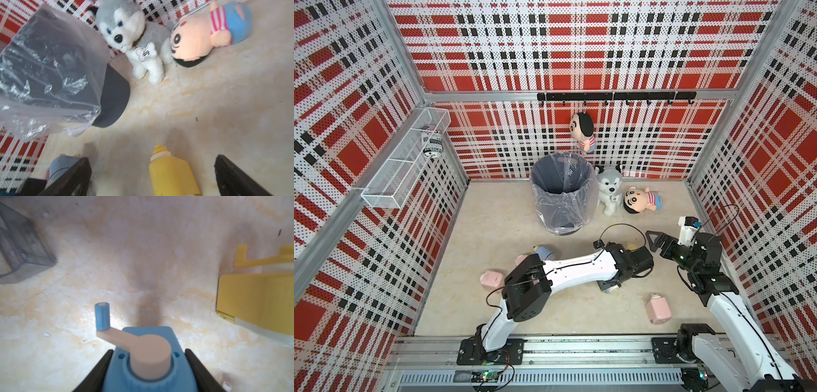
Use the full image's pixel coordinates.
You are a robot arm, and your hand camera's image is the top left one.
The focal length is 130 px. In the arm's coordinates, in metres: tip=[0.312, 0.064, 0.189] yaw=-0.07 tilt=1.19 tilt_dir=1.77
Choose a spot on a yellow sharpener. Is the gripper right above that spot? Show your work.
Yellow sharpener: at (170, 177)
Going straight down, the gripper lands at: (212, 185)
Offset right in the image ~ -0.036 m
Offset up in the image ~ 0.005 m
Image right, in the arm's axes = (cos(yaw), sin(yaw)) = (cos(-0.07), sin(-0.07)) = (0.998, -0.070)
Image up, in the arm's axes = (-sin(yaw), cos(yaw)) = (0.070, 0.998)
Move = offset right * image right + offset up * image up = -0.036 * (0.998, -0.070) + 0.005 * (0.070, 0.998) = (-0.036, 0.008) m
New position = tip + move = (0.312, 0.064) + (-0.036, 0.008) = (0.276, 0.072) m
Distance to move = sqrt((-0.036)**2 + 0.008**2) = 0.037 m
Lined up (within 0.02 m)? 0.037 >= 0.02, so no
